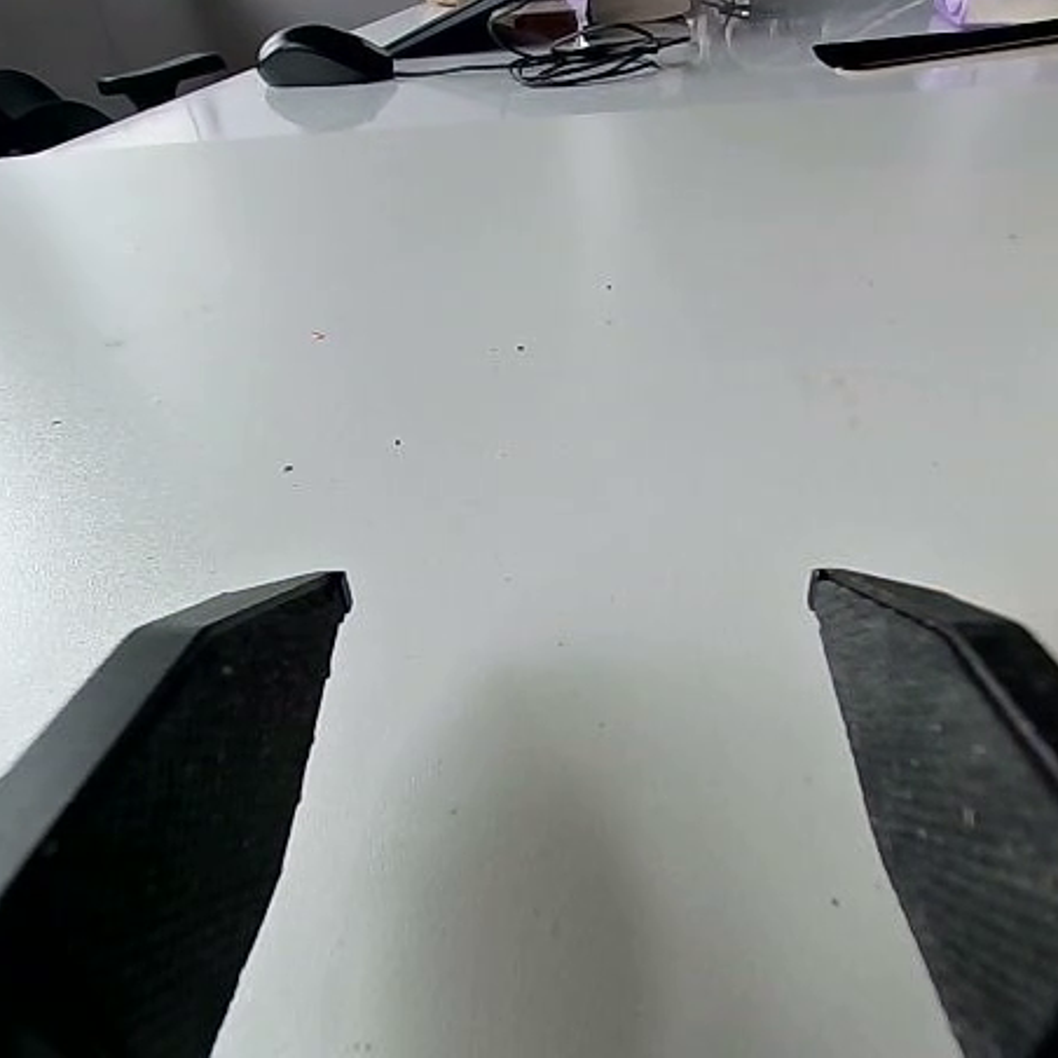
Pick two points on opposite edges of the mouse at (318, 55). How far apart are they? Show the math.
Real span ≈ 10.0 cm
Edge pixels: (260, 55), (387, 55)
Span in pixels = 387 − 260 = 127 px
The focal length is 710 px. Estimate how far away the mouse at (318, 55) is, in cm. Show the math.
Depth = focal length × real span / span in pixels = 710 × 10.0 / 127 = 55.9 cm
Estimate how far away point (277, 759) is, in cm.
8.1
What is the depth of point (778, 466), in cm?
15.1
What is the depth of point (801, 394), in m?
0.171
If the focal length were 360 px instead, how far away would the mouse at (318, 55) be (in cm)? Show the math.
Depth = focal length × real span / span in pixels = 360 × 10.0 / 127 = 28.3 cm
